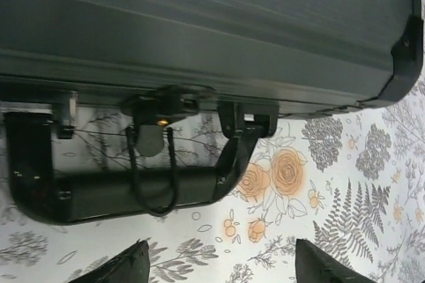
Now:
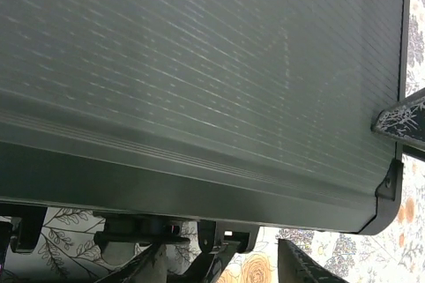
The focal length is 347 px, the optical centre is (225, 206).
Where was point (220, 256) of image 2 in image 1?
[244, 142]
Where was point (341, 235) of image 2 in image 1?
[372, 126]
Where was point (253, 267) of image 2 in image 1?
[283, 162]
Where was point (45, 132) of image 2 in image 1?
out of view
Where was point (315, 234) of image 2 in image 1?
[343, 126]
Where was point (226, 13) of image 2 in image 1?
out of view
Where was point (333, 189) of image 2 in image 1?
[342, 44]
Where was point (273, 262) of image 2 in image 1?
[303, 156]
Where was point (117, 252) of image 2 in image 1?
[148, 142]
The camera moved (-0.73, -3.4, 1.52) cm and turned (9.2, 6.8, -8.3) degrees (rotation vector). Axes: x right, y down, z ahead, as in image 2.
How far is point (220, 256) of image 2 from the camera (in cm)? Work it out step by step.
In image 1: (244, 142)
Lens distortion: small
With the camera's turn undone = (244, 142) rotated by (-9.2, -6.8, 8.3) degrees = (208, 199)
Disparity in y = 199 - 256 = -57 px
Pixels from centre = 199 - 206 = -7 px
Depth = (focal length * move down - pixels from centre * move ahead) / disparity = (347 * (-3.4) - (-7) * 1.52) / (-57) = (-1179.8 - (-10.64)) / (-57) = -1169.16 / (-57) = 20.5 cm
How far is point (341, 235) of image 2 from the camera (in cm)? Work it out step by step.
In image 1: (372, 126)
Lens distortion: small
With the camera's turn undone = (372, 126) rotated by (-9.2, -6.8, 8.3) degrees = (329, 203)
Disparity in y = 203 - 235 = -32 px
Pixels from centre = 203 - 206 = -3 px
Depth = (focal length * move down - pixels from centre * move ahead) / disparity = (347 * (-3.4) - (-3) * 1.52) / (-32) = (-1179.8 - (-4.56)) / (-32) = -1175.24 / (-32) = 36.7 cm
